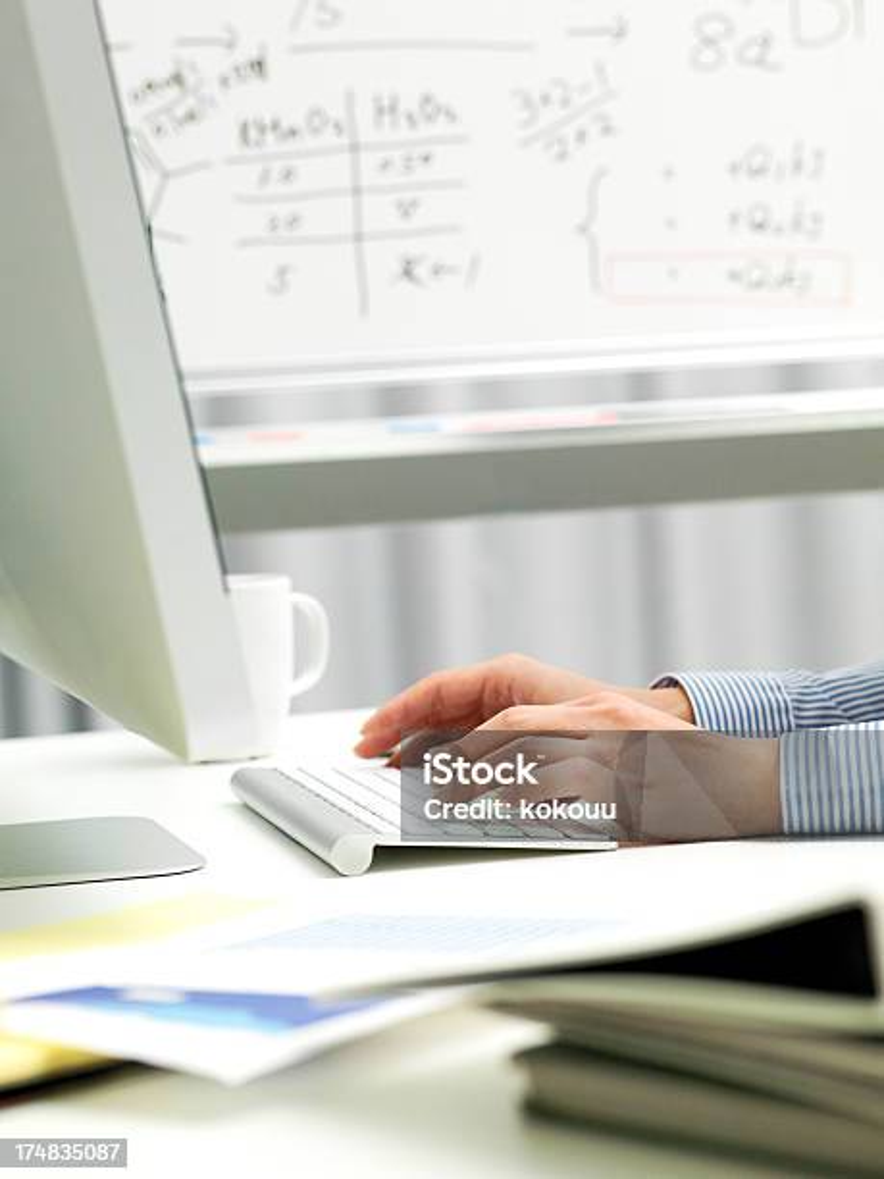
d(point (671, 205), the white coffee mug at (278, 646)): 0.92m
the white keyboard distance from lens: 1.27m
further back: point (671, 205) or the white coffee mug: point (671, 205)
